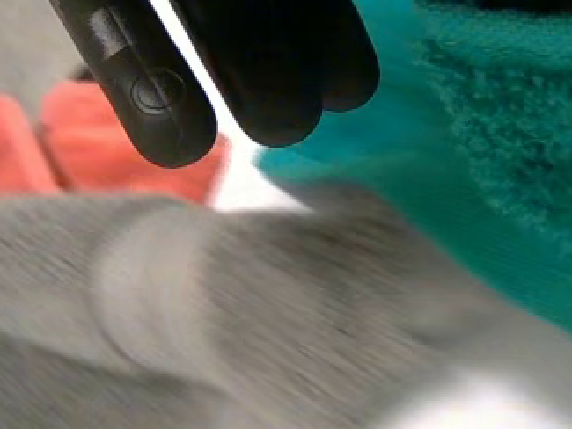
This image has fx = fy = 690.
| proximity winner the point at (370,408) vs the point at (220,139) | The point at (370,408) |
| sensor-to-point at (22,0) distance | 0.583 m |
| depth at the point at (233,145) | 0.321 m |
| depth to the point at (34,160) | 0.327 m |
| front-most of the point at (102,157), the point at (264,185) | The point at (264,185) |
